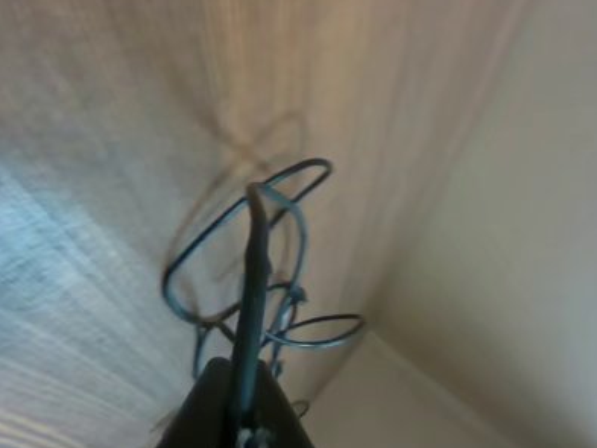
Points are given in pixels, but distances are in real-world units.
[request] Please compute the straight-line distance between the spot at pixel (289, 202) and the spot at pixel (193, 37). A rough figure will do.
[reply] Roughly 6 inches.
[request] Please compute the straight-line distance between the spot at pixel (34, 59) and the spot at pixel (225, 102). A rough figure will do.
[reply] Roughly 3 inches.
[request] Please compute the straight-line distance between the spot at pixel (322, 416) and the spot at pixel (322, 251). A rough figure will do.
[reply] Roughly 34 inches.
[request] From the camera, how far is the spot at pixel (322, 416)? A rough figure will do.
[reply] I'd say 46 inches.
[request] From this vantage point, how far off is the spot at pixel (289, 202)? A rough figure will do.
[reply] Estimated at 11 inches.
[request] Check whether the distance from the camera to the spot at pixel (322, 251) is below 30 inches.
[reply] Yes.
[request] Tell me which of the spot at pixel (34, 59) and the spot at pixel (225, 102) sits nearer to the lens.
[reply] Going with the spot at pixel (34, 59).
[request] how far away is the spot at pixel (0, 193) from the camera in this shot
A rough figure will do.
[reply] About 4 inches from the camera.
